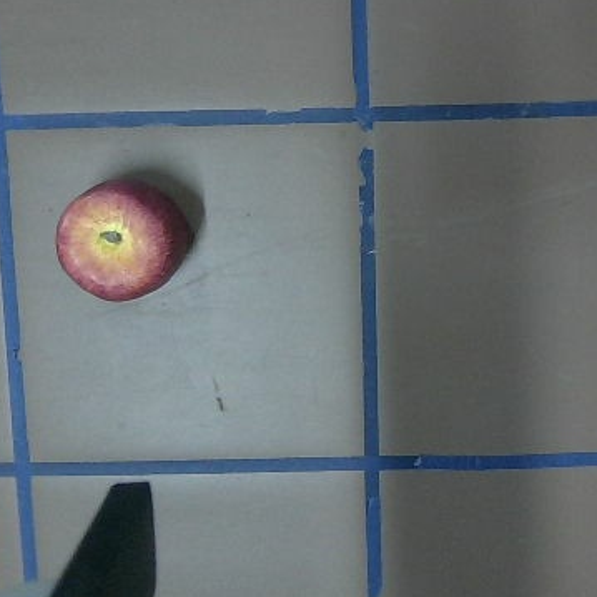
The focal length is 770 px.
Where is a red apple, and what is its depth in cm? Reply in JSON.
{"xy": [125, 236], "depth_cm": 44.9}
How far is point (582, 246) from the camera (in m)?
0.510
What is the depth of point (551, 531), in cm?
53.5
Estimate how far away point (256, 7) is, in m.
0.491
